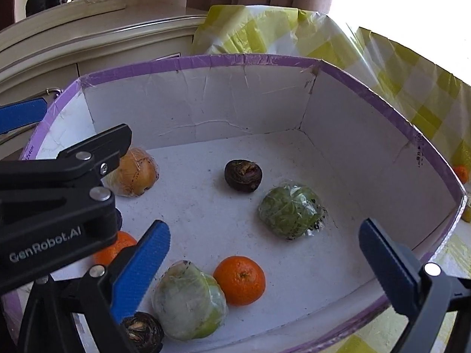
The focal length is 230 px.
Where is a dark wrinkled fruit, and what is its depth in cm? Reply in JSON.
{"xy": [242, 173], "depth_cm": 24.5}
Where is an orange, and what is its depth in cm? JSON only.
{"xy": [239, 277], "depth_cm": 15.5}
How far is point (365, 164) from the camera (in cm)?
25.5
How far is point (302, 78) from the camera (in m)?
0.292
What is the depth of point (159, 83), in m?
0.229
